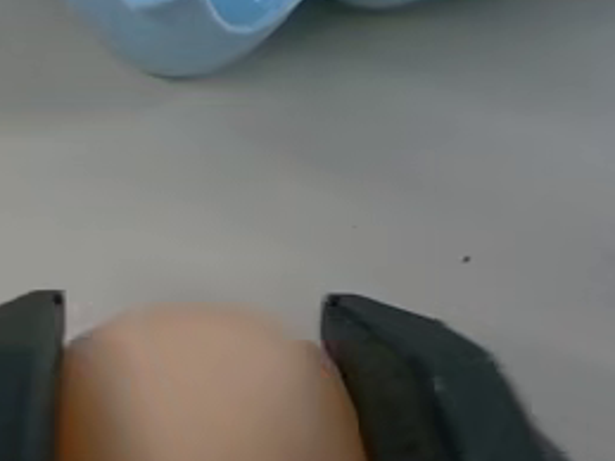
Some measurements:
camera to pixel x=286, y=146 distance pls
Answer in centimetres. 16.2 cm
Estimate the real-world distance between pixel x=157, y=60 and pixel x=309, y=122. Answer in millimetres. 30 mm
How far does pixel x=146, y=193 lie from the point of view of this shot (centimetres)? 14.8 cm
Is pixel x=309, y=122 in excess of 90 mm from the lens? Yep
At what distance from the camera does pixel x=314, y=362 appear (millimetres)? 95 mm
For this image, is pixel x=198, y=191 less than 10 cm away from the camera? Nope
